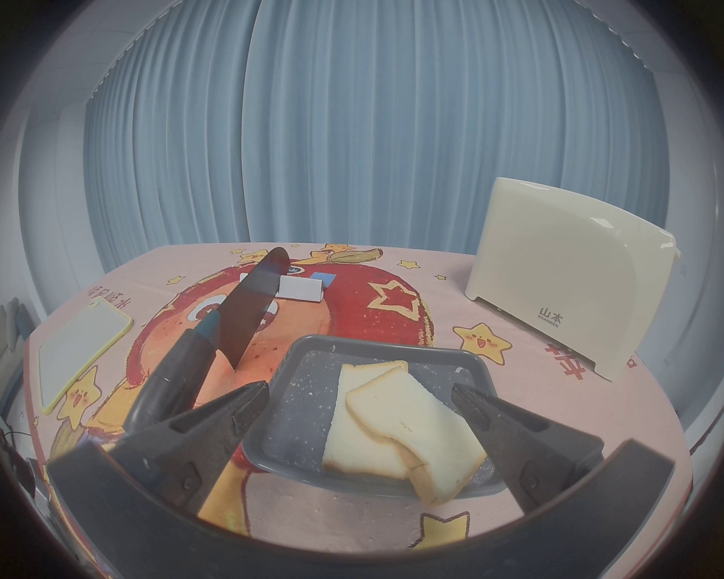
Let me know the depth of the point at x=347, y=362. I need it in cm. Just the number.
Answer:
15.1
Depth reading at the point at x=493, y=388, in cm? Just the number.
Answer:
11.4
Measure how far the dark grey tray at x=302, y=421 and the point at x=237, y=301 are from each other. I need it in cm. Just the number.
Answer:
9.7
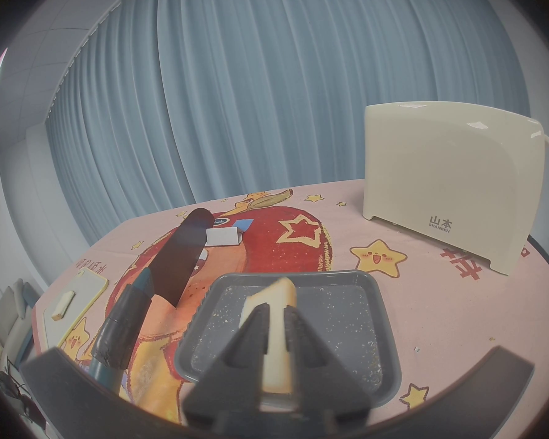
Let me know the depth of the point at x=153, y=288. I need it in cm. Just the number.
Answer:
11.6
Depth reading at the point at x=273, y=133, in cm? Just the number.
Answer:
80.5
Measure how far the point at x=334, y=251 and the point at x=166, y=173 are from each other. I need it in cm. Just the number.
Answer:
123.0
